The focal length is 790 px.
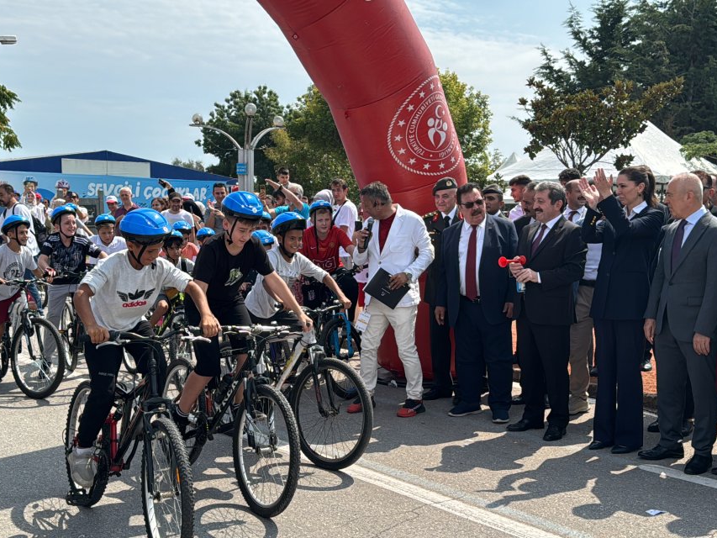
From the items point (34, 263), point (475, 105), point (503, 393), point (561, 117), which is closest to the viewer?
point (503, 393)

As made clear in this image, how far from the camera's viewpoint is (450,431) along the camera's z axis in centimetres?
675

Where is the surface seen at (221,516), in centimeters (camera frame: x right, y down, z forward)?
(-84, 151, 479)

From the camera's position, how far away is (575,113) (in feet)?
88.3

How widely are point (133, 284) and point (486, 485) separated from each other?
2.71m

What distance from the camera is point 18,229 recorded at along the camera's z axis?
8.63m

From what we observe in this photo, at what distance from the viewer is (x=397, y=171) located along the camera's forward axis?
8366mm

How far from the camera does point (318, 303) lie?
27.0ft

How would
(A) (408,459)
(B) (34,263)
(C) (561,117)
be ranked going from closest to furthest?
1. (A) (408,459)
2. (B) (34,263)
3. (C) (561,117)

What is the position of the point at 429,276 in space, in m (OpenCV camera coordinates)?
(0.70, 0.08, 7.88)

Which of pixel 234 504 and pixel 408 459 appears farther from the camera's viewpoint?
pixel 408 459

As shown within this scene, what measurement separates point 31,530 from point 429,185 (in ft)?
17.5

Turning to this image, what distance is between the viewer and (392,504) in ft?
16.4

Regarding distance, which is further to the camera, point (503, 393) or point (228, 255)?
point (503, 393)

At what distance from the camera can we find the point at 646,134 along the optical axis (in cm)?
3083

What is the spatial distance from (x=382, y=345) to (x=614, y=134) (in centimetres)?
2100

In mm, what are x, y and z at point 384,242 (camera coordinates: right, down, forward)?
(247, -252, 7510)

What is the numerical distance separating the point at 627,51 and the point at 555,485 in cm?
4618

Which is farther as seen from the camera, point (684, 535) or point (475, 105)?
point (475, 105)

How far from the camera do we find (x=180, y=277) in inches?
195

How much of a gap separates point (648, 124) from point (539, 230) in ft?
82.2

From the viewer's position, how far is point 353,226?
411 inches

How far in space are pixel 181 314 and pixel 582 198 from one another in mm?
4216
